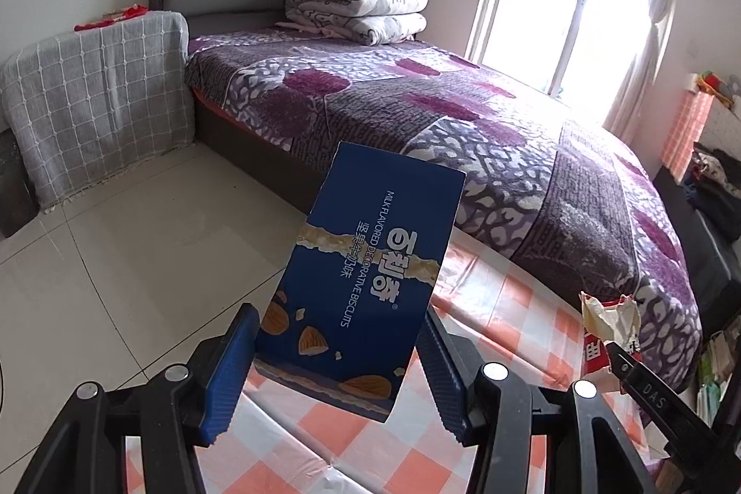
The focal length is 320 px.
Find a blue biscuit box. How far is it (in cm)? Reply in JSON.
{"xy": [369, 270], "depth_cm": 10.9}
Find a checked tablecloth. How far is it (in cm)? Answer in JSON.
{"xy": [354, 476], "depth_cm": 25.2}
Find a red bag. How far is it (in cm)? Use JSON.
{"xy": [604, 328], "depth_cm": 17.7}
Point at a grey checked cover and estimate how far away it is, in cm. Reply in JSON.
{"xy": [101, 103], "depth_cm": 76.4}
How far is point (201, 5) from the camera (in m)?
1.102
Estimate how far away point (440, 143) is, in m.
0.619
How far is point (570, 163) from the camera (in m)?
0.674
